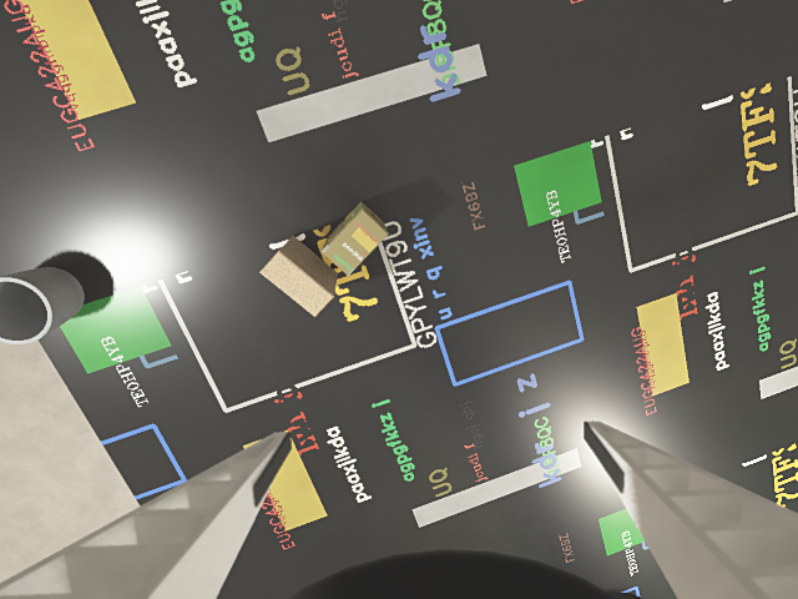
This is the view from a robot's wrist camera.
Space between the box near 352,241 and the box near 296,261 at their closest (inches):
0.5 inches
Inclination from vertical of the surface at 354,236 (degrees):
90°
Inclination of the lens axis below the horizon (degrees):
74°
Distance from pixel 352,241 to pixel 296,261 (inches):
1.3 inches
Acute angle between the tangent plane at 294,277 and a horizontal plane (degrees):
0°
